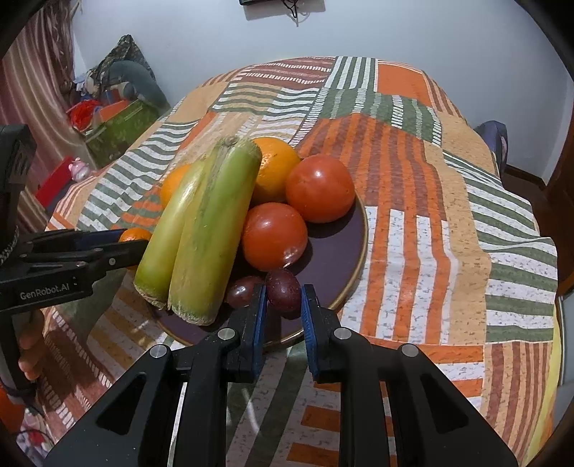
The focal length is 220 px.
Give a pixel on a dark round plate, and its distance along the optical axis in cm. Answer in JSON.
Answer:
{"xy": [344, 259], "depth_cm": 13.4}

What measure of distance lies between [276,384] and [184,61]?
158.0cm

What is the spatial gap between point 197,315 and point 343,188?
0.121 m

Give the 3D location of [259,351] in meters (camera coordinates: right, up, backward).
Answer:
(-0.008, -0.043, -0.076)

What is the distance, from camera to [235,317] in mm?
91

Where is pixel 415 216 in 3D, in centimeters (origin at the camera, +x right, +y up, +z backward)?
(11.1, 1.8, -15.9)

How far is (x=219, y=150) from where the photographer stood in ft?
0.379

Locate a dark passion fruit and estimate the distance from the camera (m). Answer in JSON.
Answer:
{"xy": [242, 291], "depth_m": 0.133}

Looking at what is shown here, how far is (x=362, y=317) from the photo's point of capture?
4.88 inches

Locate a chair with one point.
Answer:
(492, 136)

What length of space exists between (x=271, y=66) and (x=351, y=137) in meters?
0.332

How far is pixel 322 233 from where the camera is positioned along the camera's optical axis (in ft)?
0.524

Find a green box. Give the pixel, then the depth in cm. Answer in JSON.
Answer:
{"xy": [118, 129], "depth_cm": 99.1}

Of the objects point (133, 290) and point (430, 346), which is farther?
point (133, 290)

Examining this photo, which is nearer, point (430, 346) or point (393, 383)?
point (393, 383)

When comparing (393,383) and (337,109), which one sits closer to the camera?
(393,383)

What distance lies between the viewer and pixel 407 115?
25.9 cm

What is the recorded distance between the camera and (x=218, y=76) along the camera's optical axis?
41.8cm

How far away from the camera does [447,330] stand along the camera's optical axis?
0.106 m

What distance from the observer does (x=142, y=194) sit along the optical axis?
11.09 inches

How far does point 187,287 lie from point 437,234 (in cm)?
18.2
